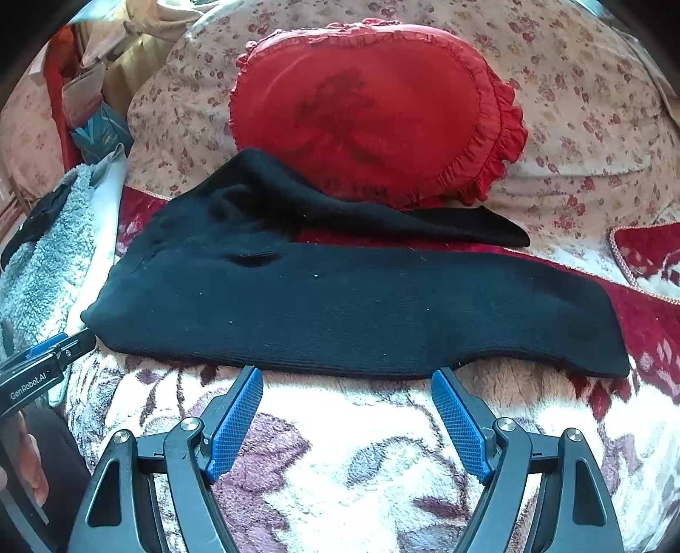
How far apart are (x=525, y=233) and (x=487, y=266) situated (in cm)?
12.9

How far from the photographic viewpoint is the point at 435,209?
1.000 ft

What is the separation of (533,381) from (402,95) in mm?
307

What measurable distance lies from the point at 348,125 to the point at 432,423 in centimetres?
31.1

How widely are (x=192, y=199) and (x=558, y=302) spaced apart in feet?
1.481

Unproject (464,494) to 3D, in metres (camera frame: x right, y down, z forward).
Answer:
(0.067, 0.106, 0.103)

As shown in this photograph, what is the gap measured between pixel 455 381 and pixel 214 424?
9.5 cm

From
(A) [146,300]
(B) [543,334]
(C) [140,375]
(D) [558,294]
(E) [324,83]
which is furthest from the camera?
(E) [324,83]

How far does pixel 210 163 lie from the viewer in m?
0.441

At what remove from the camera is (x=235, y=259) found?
0.231 metres

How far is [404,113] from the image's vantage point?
0.239 metres

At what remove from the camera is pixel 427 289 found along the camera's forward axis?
17.9cm

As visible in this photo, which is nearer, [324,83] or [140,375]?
[140,375]

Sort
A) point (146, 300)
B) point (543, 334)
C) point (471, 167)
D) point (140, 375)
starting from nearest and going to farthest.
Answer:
1. point (543, 334)
2. point (140, 375)
3. point (146, 300)
4. point (471, 167)

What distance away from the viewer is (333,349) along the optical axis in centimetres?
16.3

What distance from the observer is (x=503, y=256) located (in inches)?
7.38

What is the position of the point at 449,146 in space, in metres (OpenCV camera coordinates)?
(0.129, -0.186, 0.256)

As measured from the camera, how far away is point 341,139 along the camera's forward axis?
0.275m

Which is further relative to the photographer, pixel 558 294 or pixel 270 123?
pixel 270 123

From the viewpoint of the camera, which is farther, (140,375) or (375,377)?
(140,375)

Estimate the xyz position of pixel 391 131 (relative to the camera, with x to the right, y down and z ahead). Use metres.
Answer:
(0.058, -0.198, 0.255)

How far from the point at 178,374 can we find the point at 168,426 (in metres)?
0.043

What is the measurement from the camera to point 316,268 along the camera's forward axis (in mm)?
209
